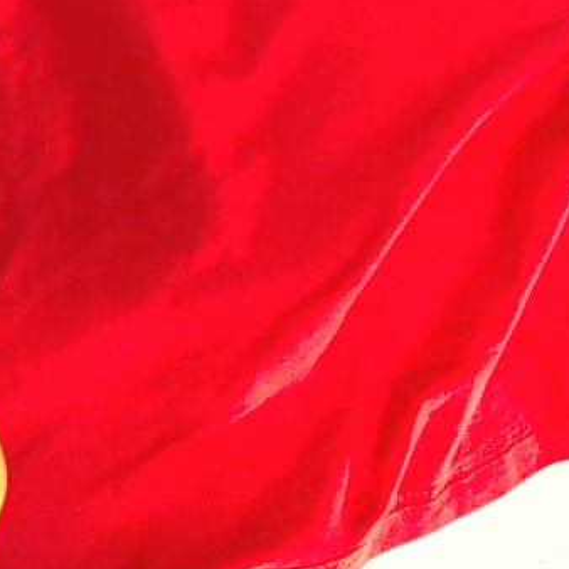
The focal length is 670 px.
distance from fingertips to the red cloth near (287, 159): 11.0 centimeters
